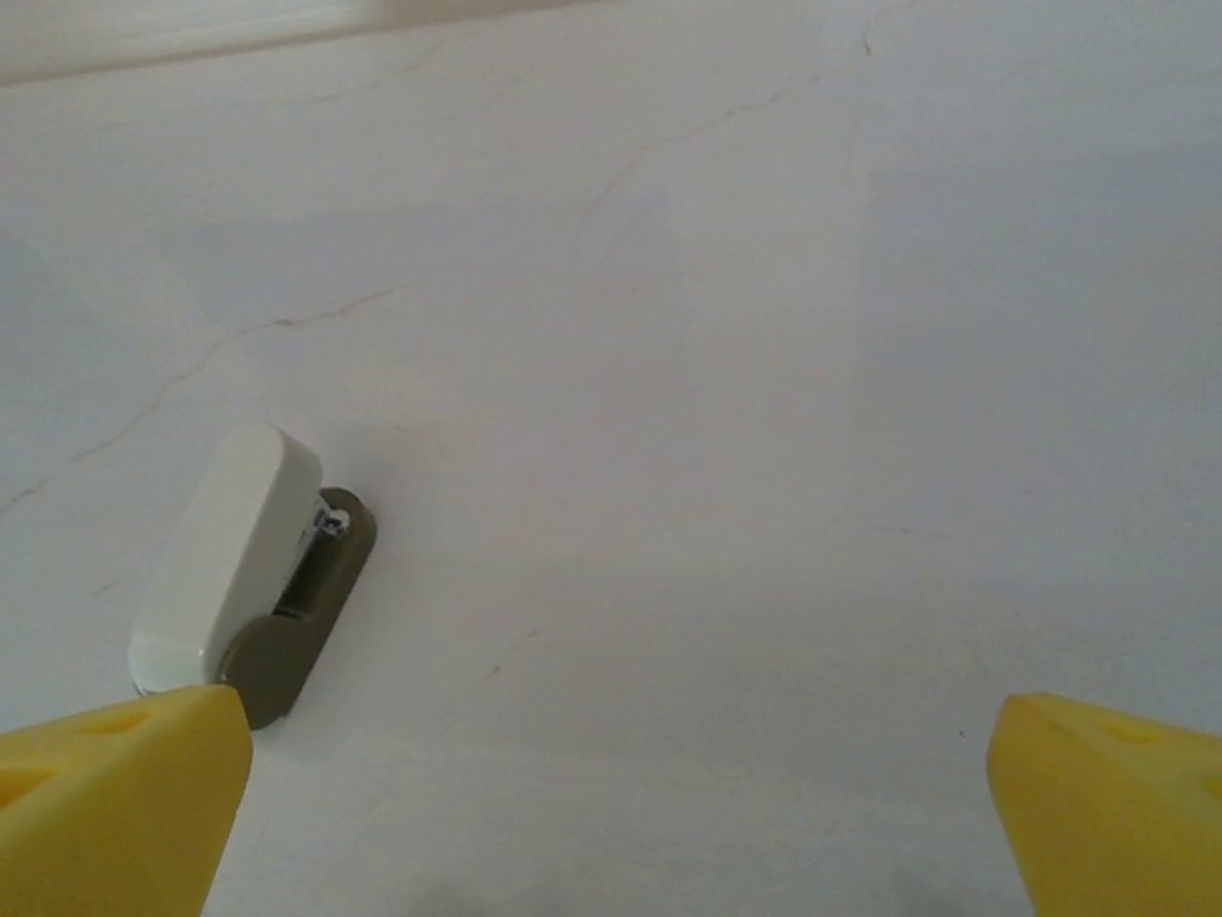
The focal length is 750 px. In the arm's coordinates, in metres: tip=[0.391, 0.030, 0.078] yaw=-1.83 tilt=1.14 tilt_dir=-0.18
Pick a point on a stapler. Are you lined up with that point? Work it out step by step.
Stapler: pixel (270, 545)
Spot straight below the gripper: (676, 838)
Gap right in the picture ≈ -0.086 m
Gap up in the picture ≈ 0.057 m
Picture right, in the arm's axes = (cos(yaw), sin(yaw)) = (cos(-1.83), sin(-1.83)) = (-0.256, -0.967)
Picture up, in the arm's axes = (-sin(yaw), cos(yaw)) = (0.967, -0.256)
Move = gap right * picture right + gap up * picture up = -0.086 * (-0.256, -0.967) + 0.057 * (0.967, -0.256) = (0.077, 0.069) m
Target = tip + move = (0.391, 0.030) + (0.077, 0.069) = (0.468, 0.099) m
Length of the move = sqrt(0.077^2 + 0.069^2) = 0.103 m
Lined up (within 0.02 m)? 0.103 >= 0.02, so no
